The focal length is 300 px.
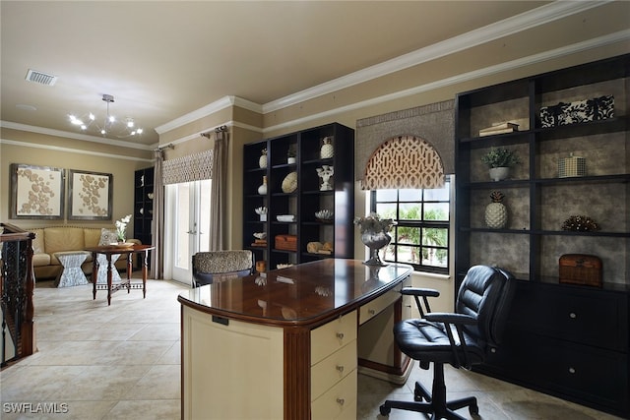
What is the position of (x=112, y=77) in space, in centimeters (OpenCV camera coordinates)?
(-255, -167, 383)

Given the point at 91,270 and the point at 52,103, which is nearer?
the point at 52,103

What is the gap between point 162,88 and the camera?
4.17m

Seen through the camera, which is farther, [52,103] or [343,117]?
[52,103]

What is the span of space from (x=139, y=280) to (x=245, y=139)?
11.7 ft

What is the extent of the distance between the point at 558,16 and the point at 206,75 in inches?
142

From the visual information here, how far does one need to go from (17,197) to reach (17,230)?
405 cm

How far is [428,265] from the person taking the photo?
3.27 metres

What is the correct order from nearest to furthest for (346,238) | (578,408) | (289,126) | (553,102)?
(578,408) → (553,102) → (346,238) → (289,126)

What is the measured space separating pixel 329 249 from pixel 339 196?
2.25ft

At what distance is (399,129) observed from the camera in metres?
3.37

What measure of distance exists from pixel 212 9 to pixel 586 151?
3.23 metres

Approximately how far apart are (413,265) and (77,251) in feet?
20.3

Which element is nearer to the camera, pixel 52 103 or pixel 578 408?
pixel 578 408

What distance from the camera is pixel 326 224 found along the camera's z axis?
3760mm

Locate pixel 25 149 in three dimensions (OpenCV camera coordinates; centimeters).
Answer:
(-564, -119, 591)

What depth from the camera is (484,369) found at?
2494mm

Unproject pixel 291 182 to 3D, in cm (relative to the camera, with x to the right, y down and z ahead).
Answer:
(-31, -37, 413)

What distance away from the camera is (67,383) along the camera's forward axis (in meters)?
2.29

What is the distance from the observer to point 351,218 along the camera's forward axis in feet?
12.4

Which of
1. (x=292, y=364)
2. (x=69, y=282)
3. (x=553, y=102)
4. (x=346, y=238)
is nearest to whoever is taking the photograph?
(x=292, y=364)

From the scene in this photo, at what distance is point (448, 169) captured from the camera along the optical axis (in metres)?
3.03

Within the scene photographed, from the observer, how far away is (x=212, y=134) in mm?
4895
